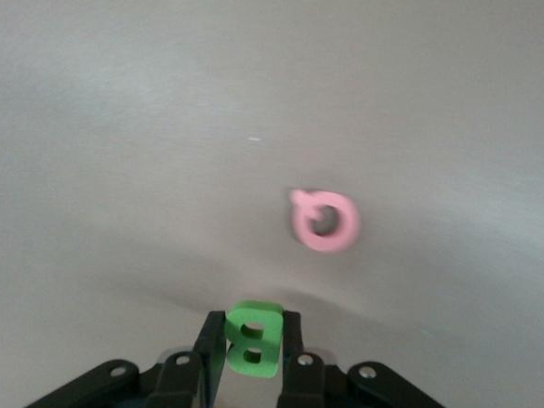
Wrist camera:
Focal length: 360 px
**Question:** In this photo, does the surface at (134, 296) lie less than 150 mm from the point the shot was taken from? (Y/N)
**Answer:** N

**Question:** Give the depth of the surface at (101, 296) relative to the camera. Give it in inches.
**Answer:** 8.3 in or so.

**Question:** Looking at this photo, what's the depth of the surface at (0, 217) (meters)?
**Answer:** 0.209 m, roughly.

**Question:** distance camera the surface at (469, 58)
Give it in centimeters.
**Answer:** The camera is 19.1 cm from the surface at (469, 58).

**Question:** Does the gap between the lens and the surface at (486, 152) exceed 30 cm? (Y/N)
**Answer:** N

